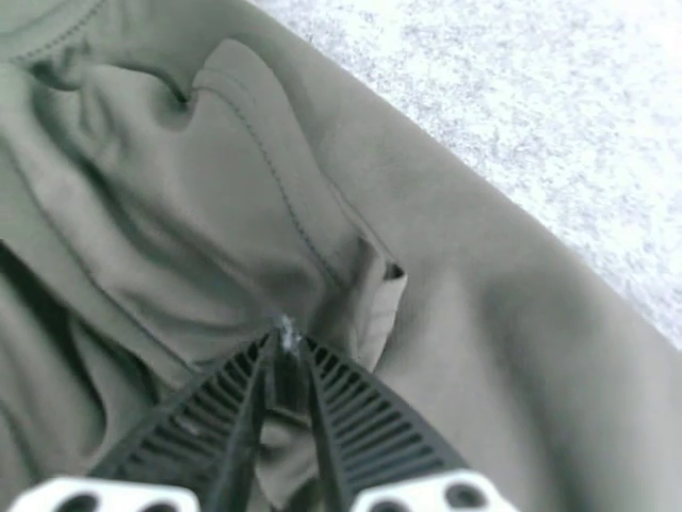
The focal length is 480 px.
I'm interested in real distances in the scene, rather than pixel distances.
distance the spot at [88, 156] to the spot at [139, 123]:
1.7 centimetres
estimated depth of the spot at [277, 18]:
18.0 centimetres
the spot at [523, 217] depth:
15.2 centimetres
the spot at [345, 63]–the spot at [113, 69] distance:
7.9 centimetres
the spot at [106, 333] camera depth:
12.7 centimetres
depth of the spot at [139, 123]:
14.1 centimetres
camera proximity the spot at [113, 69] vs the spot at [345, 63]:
The spot at [113, 69]
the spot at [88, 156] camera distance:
14.0 centimetres
